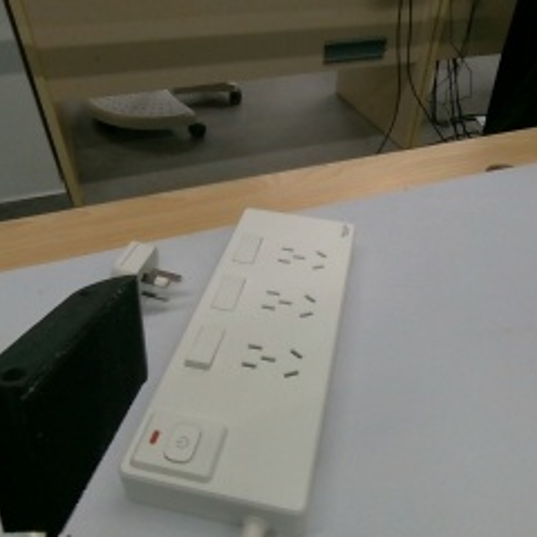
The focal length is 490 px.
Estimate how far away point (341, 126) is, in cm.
192.9
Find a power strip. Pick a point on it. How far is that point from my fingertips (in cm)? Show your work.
Where the fingertips would meet: at (334, 300), depth: about 11.4 cm
Power strip: at (251, 359), depth: about 26.6 cm
Ahead = object depth - fingertip depth = 26.6 - 11.4 = 15.2 cm
Right of the fingertips: about -3.2 cm
Down from the fingertips: about 4.2 cm
Distance = sqrt(ahead^2 + right^2 + down^2) = sqrt(15.2^2 + (-3.2)^2 + 4.2^2) = 16.1 cm
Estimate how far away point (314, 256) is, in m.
0.33
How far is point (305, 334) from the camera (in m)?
0.28
